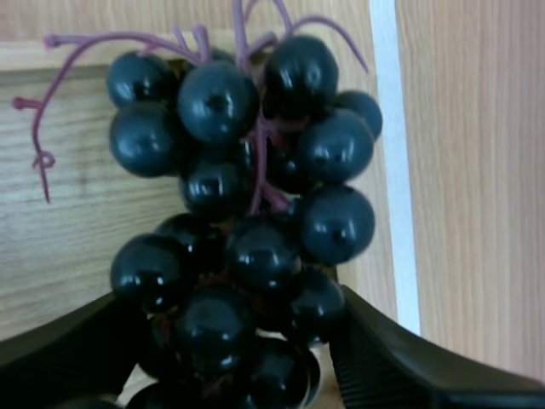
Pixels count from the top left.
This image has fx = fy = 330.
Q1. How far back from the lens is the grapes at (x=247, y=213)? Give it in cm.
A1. Close to 10.1 cm.

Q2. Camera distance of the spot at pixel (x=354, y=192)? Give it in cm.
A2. Estimated at 8.7 cm.

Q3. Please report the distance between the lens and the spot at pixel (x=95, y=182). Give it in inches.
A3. That's 4.7 in.

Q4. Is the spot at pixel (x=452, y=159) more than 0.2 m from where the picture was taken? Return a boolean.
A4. false

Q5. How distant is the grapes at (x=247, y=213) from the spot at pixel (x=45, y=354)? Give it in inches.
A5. Best guess: 2.3 in.

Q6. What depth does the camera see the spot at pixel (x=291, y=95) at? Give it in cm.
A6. I'd say 8.9 cm.

